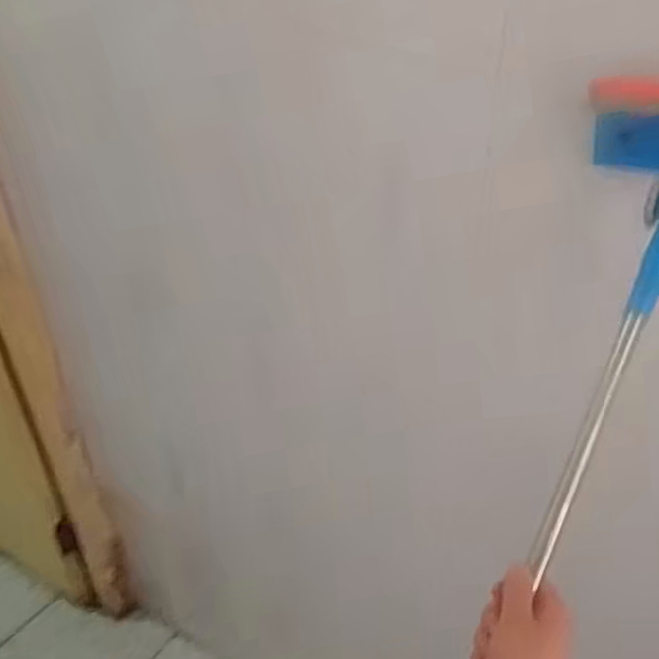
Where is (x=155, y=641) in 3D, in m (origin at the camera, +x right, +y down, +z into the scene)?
(-0.398, 0.720, 1.736)

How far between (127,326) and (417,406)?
0.53 m

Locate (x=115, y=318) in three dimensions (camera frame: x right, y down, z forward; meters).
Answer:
(-0.312, -0.010, 1.190)

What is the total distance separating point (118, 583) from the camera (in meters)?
1.74

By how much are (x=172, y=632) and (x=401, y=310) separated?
1.23 meters

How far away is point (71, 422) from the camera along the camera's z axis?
58.15 inches

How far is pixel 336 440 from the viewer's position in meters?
0.90

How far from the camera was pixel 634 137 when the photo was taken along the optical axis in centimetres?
59.7

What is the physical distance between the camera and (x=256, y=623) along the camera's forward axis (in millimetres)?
1592

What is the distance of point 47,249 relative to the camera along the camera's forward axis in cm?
126.0

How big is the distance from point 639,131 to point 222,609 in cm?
137.2

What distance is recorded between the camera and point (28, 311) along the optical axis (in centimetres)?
134.4

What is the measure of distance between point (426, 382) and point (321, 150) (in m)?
0.27

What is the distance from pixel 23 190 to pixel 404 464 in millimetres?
695

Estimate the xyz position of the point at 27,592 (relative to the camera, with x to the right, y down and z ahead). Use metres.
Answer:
(-0.721, 0.638, 1.867)

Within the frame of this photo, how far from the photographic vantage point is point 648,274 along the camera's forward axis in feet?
1.73

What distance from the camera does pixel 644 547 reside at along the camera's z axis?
85.1cm

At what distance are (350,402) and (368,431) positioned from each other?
0.134ft
